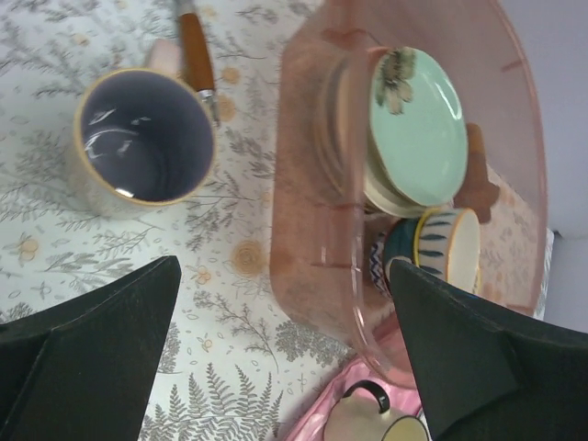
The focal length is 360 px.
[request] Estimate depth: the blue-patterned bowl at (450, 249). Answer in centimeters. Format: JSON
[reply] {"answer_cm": 35.4}
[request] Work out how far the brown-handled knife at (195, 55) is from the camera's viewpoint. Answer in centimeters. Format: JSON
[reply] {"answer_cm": 34.0}
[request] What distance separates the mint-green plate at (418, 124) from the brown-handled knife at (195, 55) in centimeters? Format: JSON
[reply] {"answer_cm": 27.8}
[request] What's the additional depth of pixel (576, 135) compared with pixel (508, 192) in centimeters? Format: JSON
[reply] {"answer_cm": 10.0}
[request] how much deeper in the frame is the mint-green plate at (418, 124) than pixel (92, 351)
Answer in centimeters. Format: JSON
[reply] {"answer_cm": 36.6}
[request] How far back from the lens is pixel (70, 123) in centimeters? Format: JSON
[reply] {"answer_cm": 29.6}
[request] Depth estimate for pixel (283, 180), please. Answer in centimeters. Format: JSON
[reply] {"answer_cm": 41.3}
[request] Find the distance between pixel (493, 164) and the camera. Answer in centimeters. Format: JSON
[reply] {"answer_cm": 48.3}
